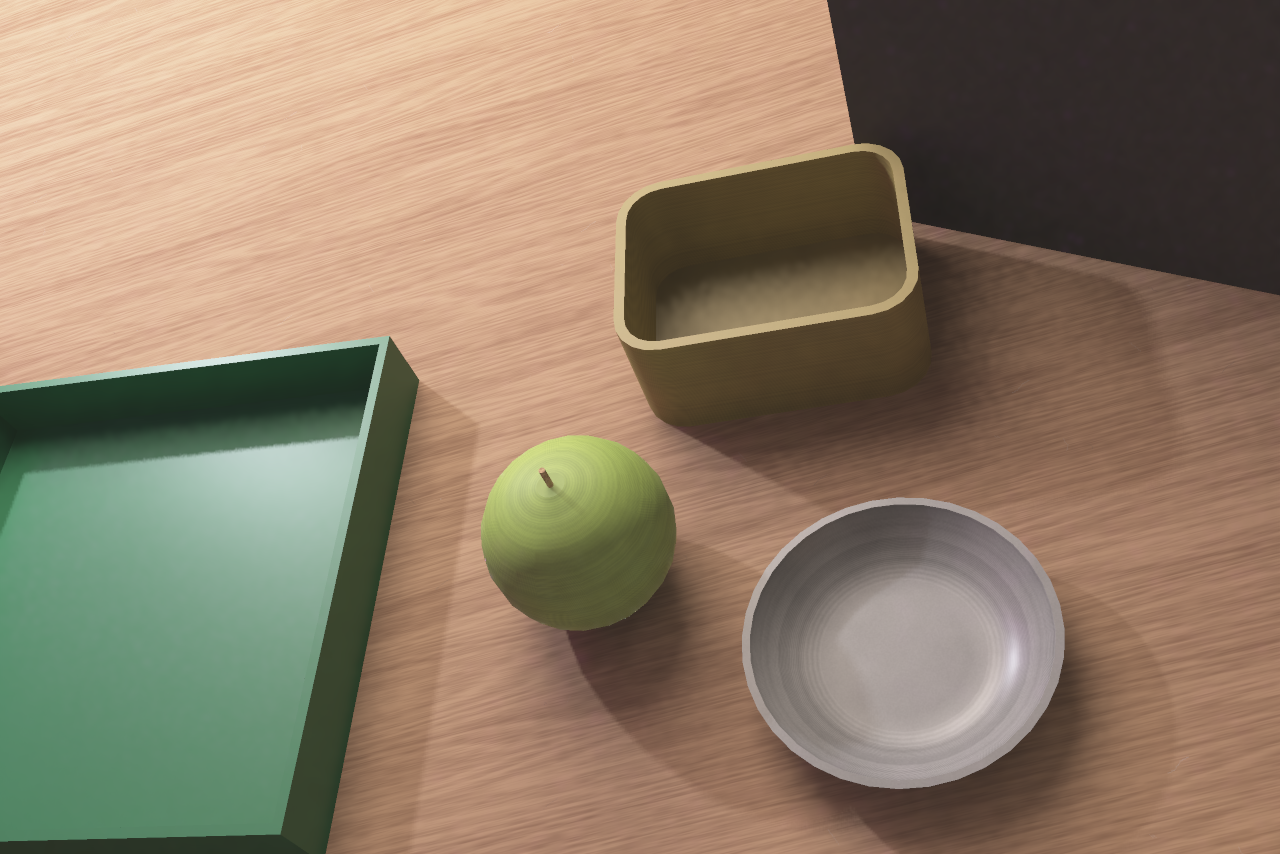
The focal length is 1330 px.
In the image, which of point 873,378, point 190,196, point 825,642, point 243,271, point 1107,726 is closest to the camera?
point 1107,726

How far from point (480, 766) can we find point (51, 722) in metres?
0.205

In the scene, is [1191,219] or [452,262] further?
[452,262]

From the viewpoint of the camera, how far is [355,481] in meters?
0.568

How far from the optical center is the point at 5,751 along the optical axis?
22.71 inches

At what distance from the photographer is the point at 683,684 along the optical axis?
51.1 centimetres

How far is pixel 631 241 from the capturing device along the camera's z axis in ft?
1.936

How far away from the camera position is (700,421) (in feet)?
1.896

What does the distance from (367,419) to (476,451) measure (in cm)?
5.2

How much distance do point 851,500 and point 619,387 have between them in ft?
0.411

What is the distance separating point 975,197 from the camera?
57.9 cm

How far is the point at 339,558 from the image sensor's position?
1.794ft

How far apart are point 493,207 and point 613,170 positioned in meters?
0.066

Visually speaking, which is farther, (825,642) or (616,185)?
(616,185)

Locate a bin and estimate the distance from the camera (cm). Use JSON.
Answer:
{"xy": [767, 273], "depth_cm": 61.5}

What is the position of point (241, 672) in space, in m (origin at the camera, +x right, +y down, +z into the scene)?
(-0.170, 0.105, 0.567)

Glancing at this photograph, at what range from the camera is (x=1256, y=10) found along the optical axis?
43.9cm

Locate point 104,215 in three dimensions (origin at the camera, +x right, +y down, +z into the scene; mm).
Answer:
(-317, -125, 786)
